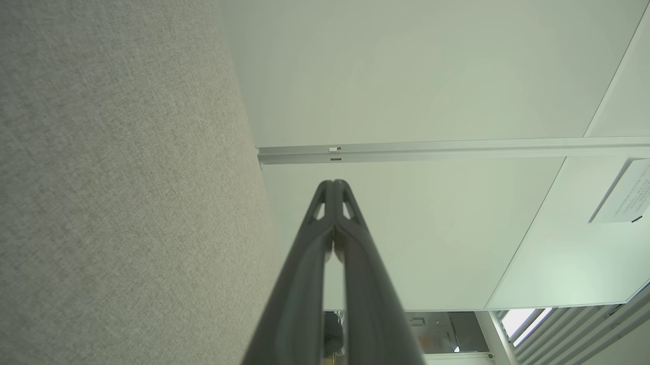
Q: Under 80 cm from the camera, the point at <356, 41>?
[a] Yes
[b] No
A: a
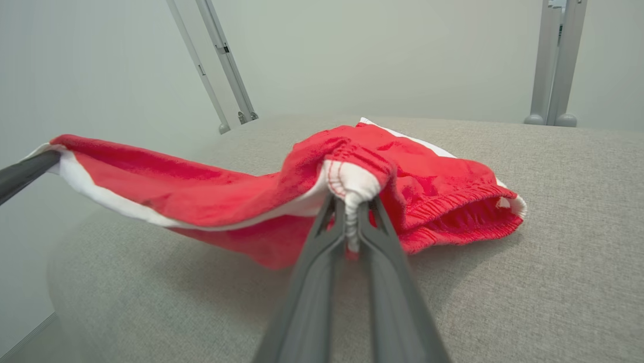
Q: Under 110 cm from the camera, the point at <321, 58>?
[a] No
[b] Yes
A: b
